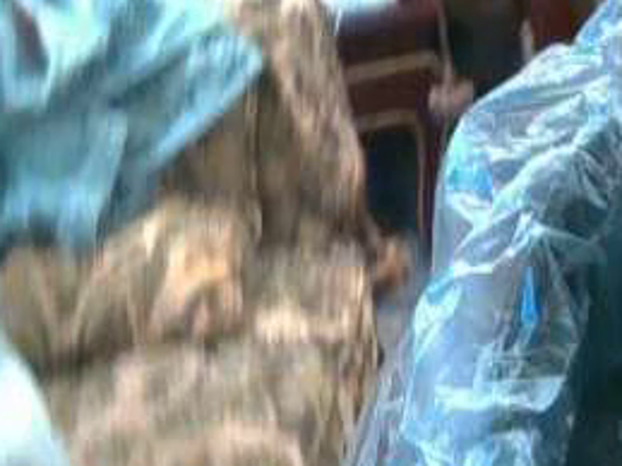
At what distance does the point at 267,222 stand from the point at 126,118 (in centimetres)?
22.0

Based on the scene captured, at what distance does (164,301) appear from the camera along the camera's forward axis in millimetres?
938

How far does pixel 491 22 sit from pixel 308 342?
0.904m

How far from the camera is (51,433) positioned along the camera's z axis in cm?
70.0

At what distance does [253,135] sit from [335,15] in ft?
2.249

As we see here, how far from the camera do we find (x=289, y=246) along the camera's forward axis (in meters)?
1.093

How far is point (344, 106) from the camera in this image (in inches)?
48.11

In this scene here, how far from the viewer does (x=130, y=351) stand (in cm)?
94.7

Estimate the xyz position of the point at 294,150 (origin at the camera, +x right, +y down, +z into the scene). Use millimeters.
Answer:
(-20, -87, 1111)

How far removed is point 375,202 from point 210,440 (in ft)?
3.695

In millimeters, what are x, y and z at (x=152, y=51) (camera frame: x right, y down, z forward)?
(-204, -179, 1069)

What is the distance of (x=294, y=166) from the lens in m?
1.115

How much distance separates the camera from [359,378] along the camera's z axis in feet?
2.982

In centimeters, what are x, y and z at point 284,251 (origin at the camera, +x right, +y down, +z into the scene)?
(-3.3, 1.8, 108.3)

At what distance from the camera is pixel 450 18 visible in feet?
5.346

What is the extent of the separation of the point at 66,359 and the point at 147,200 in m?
0.179

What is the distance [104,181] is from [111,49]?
0.139 meters

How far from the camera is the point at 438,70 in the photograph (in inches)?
67.41
